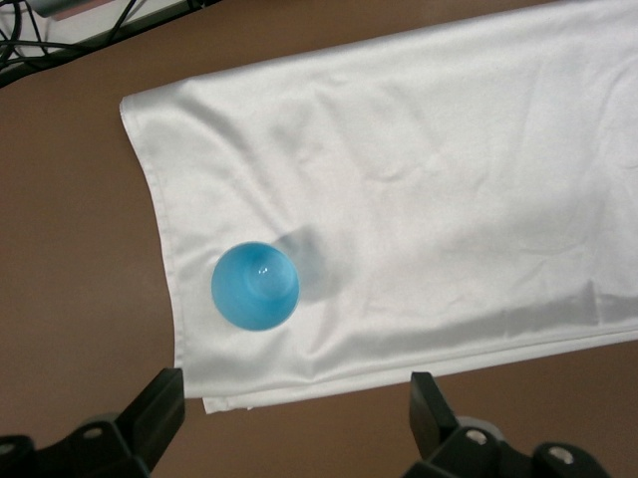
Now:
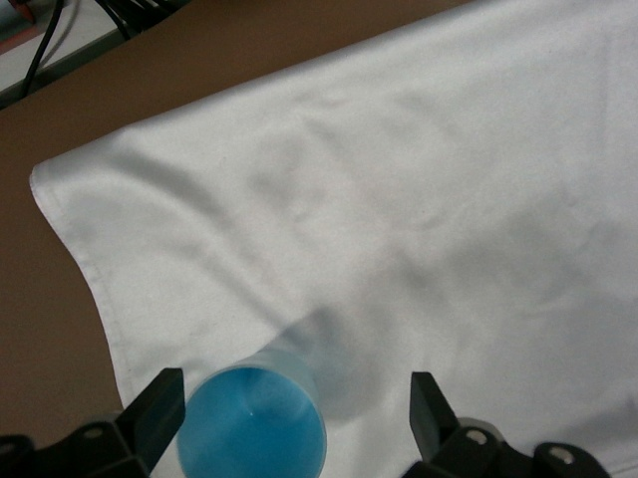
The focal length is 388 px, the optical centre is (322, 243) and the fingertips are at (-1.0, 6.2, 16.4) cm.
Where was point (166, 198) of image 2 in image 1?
[212, 134]
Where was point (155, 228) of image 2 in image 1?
[201, 154]
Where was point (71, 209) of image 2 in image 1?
[146, 132]
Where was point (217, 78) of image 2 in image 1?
[256, 51]
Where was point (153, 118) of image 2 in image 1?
[208, 74]
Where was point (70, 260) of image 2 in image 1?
[139, 168]
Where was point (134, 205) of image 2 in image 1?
[189, 135]
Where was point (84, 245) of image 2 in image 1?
[150, 158]
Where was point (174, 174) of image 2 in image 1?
[219, 118]
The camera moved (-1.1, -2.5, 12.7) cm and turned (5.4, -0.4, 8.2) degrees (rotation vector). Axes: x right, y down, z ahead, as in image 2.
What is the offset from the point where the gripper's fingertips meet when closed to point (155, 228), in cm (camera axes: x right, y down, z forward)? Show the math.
Match in image 1: (201, 154)
Lens distortion: small
Without the rotation = (201, 154) rotated by (-5.4, 0.4, -8.2) degrees = (197, 209)
Parallax in x = 197 - 155 = 42 px
Pixels from centre = 197 - 322 = -125 px
Depth = (focal length × move right - pixels from centre × move ahead) / parallax = (388 × (-1.1) - (-125) × 12.7) / 42 = (-426.8 - (-1587.5)) / 42 = 1160.7 / 42 = 27.6 cm
Right of the camera = (x - centre x) × depth / focal length = (155 - 322) × 27.6 / 388 = -11.9 cm
Down from the camera = (y - centre y) × depth / focal length = (228 - 243) × 27.6 / 388 = -1.1 cm
From the fingertips = (right, down, depth) - fingertips = (-11.9, -1.1, 27.6) - (-1.0, 6.2, 16.4) = (-10.9, -7.3, 11.2) cm
Between the fingers? no
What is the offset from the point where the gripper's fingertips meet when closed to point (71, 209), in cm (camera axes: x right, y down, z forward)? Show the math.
Match in image 1: (146, 132)
Lens distortion: small
Without the rotation = (146, 132) rotated by (-5.4, 0.4, -8.2) degrees = (141, 196)
Parallax in x = 141 - 71 = 70 px
Pixels from centre = 141 - 322 = -181 px
Depth = (focal length × move right - pixels from centre × move ahead) / parallax = (388 × (-1.1) - (-181) × 12.7) / 70 = (-426.8 - (-2298.7)) / 70 = 1871.9 / 70 = 26.7 cm
Right of the camera ≈ -17.5 cm
Down from the camera ≈ -2.3 cm
From the fingertips = (right, down, depth) - fingertips = (-17.5, -2.3, 26.7) - (-1.0, 6.2, 16.4) = (-16.5, -8.5, 10.3) cm
Between the fingers? no
